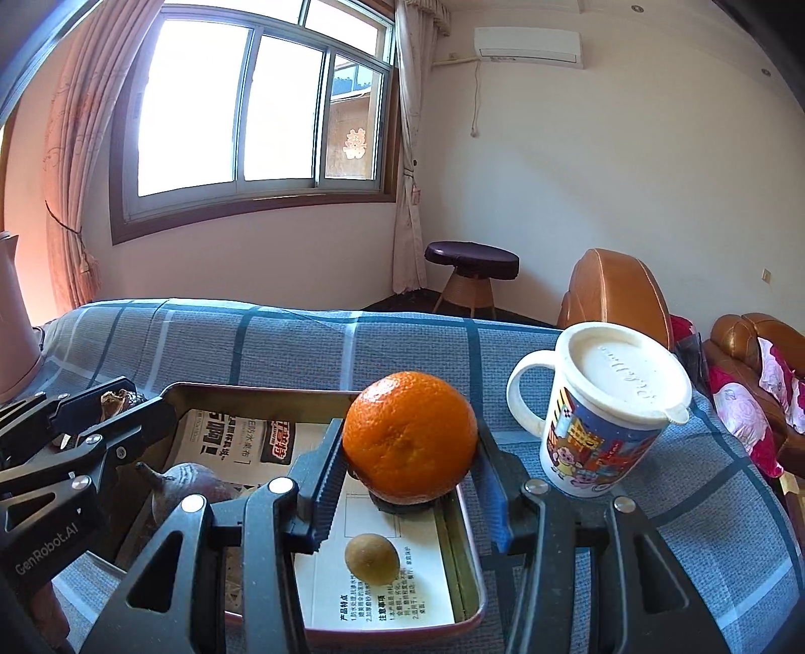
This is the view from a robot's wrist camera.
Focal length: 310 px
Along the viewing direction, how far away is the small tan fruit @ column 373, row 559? 12.2 centimeters
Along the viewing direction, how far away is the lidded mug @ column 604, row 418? 13.6 centimeters
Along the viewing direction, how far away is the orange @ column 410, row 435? 9.0 centimeters
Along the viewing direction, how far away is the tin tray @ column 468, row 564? 10.8 centimeters
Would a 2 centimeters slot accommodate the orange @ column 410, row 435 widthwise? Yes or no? No
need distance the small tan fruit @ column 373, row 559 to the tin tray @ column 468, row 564 4.6 centimeters
